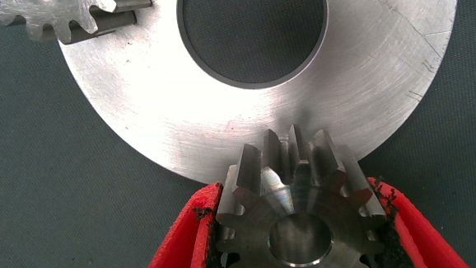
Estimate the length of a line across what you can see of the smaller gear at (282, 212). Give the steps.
Physical span ≈ 4.0 cm
Endpoints: (219, 207), (383, 222)
Span in the image = √((383 - 219)² + (222 - 207)²) = 165 px
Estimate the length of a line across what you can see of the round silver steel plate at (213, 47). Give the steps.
Physical span ≈ 13.4 cm
Endpoints: (62, 47), (445, 47)
Span in the image = 445 - 62 = 383 px
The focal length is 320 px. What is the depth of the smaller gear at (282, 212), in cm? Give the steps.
Depth = focal length · physical span / span in the image = 320 · 4.0 / 165 = 7.8 cm
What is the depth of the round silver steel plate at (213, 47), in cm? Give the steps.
Depth = focal length · physical span / span in the image = 320 · 13.4 / 383 = 11.2 cm
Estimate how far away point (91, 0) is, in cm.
7.8
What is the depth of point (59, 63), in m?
0.118
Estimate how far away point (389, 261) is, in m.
0.076
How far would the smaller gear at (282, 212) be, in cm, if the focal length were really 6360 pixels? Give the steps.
Depth = focal length · physical span / span in the image = 6360 · 4.0 / 165 = 154.2 cm
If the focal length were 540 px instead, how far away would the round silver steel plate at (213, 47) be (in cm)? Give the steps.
Depth = focal length · physical span / span in the image = 540 · 13.4 / 383 = 18.9 cm
